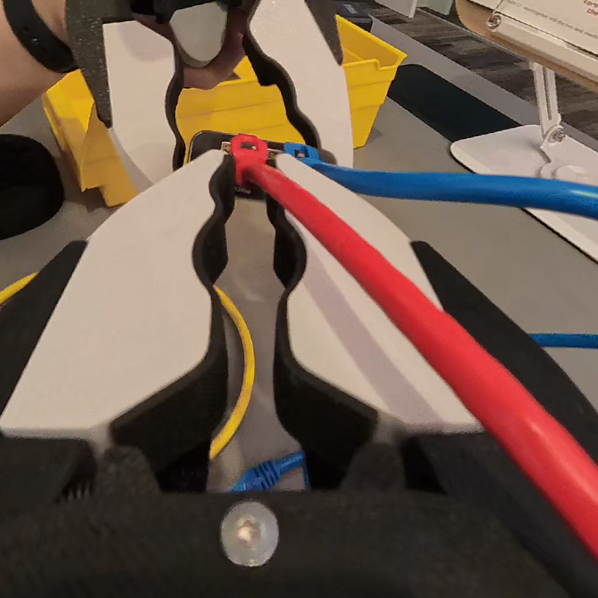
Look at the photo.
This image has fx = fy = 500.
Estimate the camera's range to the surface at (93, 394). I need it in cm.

around 7.0 centimeters

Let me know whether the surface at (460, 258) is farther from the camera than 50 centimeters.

no

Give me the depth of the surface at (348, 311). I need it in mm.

around 84 millimeters

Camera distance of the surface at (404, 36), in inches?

around 29.1 inches

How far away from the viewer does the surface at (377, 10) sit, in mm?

around 3173 millimeters

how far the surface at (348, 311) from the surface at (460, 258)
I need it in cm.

around 34.3 centimeters

